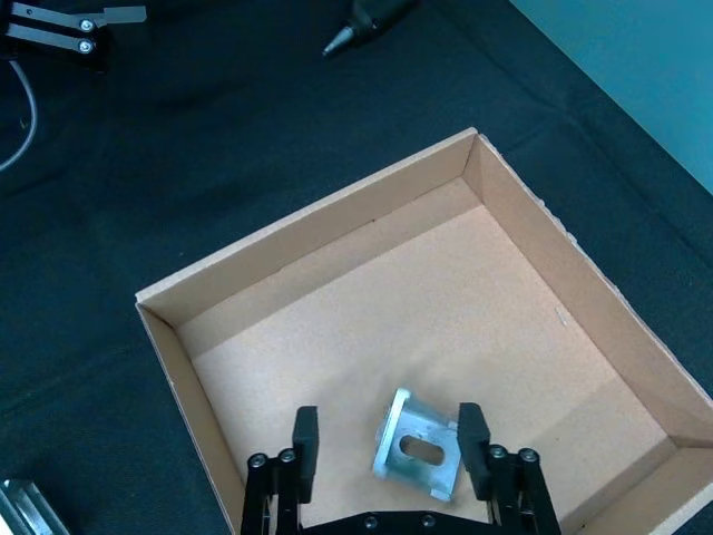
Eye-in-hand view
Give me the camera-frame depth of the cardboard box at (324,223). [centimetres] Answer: approximately 23.9cm
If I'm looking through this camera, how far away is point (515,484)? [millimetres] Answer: approximately 110mm
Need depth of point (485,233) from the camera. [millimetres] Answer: approximately 264mm
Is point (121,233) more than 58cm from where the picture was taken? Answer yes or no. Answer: no
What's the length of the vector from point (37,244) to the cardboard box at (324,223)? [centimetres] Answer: approximately 17.1cm
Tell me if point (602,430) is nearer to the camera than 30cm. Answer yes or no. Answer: yes
